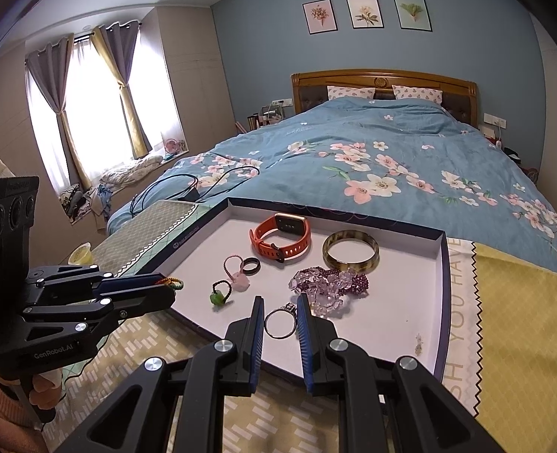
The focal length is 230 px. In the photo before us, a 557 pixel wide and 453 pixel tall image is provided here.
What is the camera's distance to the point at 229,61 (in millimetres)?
2285

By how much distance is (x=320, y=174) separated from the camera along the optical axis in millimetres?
543

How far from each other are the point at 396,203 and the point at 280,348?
0.398m

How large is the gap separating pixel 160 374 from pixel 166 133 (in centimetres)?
284.7

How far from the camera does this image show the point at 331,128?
3.131 feet

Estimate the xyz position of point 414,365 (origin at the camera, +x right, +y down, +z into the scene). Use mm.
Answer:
(48, 47, 58)

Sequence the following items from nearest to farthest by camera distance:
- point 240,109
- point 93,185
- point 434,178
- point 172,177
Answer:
point 434,178
point 172,177
point 93,185
point 240,109

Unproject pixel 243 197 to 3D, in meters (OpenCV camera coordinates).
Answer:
(-0.085, -0.072, 0.549)

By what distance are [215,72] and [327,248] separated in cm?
295.1

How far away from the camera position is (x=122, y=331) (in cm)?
19.1

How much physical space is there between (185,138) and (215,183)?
183.1 centimetres

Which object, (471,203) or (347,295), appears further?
(471,203)

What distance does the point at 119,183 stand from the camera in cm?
173.3

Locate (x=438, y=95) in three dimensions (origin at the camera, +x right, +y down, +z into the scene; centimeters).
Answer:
(129.5, -111.4, 130.7)

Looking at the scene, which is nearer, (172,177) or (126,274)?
(126,274)

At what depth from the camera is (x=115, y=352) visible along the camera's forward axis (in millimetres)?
168

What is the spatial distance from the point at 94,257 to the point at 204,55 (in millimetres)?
2815

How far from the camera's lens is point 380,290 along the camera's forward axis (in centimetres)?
19.3

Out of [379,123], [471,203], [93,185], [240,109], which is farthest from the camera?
[240,109]

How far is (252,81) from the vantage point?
2.335 meters

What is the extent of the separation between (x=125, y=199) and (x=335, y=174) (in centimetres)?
199.5

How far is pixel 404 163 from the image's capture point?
2.200ft

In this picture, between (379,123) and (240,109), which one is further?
(240,109)
